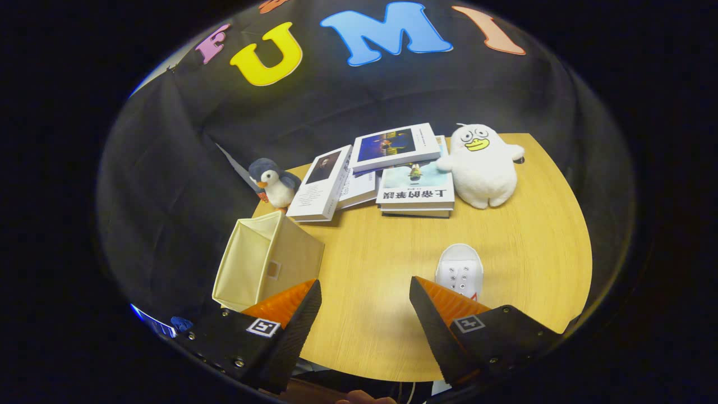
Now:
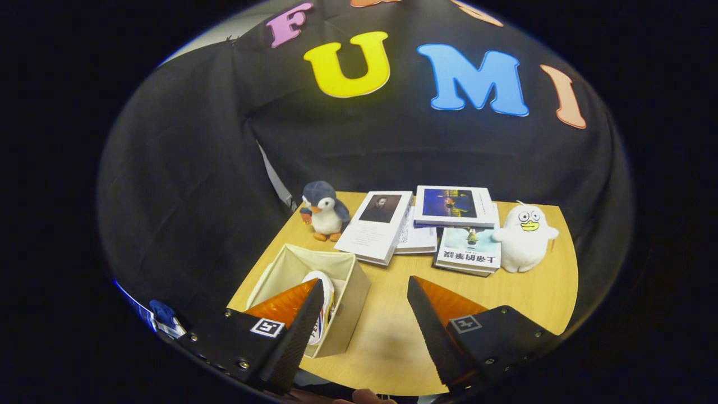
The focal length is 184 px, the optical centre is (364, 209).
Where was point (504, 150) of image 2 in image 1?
[442, 85]
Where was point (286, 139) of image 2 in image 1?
[239, 135]
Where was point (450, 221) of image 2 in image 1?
[386, 160]
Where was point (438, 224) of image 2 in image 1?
[377, 167]
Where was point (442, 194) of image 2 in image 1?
[379, 138]
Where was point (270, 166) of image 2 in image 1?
[235, 163]
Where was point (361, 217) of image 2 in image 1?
[307, 182]
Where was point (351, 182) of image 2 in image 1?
[305, 154]
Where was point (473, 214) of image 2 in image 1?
[411, 148]
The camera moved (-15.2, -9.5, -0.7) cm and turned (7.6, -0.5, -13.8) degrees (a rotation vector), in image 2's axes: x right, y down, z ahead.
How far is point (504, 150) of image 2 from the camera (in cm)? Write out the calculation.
Match in image 1: (442, 85)
Lens distortion: too large to triangulate
Depth by eye: about 50.6 cm
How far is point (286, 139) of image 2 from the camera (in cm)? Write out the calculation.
Match in image 1: (239, 135)
Lens distortion: too large to triangulate
Depth by eye: about 84.3 cm
